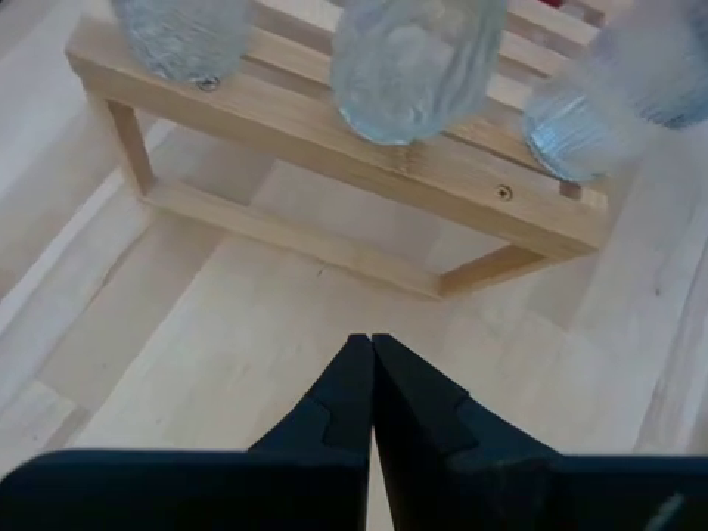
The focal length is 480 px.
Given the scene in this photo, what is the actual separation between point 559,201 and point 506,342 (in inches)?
7.52

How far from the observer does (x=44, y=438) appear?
0.29 meters

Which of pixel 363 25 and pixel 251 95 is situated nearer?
pixel 363 25

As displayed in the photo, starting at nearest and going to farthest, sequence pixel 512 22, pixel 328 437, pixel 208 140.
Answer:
1. pixel 328 437
2. pixel 512 22
3. pixel 208 140

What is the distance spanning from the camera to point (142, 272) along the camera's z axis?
33.0 centimetres

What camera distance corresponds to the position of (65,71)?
13.67 inches

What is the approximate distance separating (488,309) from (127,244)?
11.28 inches

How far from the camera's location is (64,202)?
0.33 metres

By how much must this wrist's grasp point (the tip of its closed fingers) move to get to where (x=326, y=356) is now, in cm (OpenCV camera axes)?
(-2.4, 4.7, 24.5)

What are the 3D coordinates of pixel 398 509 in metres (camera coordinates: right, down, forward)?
(0.008, 0.042, 0.081)

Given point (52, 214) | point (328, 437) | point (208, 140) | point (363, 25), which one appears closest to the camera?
point (328, 437)

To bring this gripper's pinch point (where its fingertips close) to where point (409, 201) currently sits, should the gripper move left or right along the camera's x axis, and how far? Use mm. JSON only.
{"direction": "right", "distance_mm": 23}

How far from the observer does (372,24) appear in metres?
0.16

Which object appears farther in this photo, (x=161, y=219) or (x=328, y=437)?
(x=161, y=219)

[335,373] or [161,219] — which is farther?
[161,219]

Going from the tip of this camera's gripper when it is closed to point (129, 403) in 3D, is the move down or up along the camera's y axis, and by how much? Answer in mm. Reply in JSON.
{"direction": "down", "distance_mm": 72}

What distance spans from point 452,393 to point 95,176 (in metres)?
0.34

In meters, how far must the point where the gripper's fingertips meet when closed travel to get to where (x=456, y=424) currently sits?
0.04

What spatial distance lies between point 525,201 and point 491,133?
0.04 metres

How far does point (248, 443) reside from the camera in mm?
325

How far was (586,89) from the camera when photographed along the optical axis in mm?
206

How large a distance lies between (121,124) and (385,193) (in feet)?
0.47

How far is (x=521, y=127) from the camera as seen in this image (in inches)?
9.34

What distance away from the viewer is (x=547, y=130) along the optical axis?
0.743ft

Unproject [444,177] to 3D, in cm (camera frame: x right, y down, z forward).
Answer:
(4.0, -3.9, 21.9)

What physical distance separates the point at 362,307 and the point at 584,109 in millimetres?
210

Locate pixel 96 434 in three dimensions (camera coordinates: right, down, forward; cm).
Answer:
(-16.9, 11.1, 29.9)
